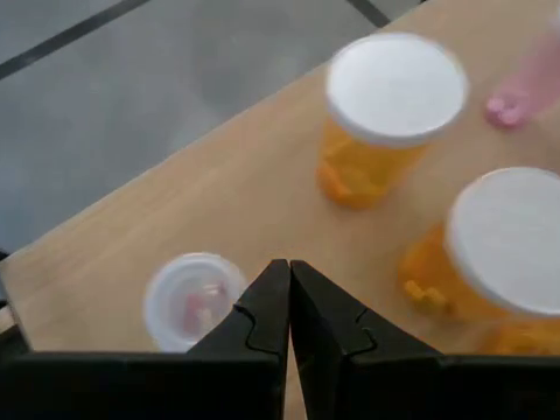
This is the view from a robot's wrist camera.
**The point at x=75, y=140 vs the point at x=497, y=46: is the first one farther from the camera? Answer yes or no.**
yes

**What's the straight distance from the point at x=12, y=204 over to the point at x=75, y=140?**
roughly 11.9 inches

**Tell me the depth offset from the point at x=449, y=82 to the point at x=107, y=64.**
roughly 51.0 inches

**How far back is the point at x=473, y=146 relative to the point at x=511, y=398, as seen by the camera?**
roughly 6.5 inches

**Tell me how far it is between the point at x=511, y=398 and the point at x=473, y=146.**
roughly 7.5 inches

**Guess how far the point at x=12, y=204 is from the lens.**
roughly 48.1 inches

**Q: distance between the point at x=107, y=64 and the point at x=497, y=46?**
roughly 59.4 inches

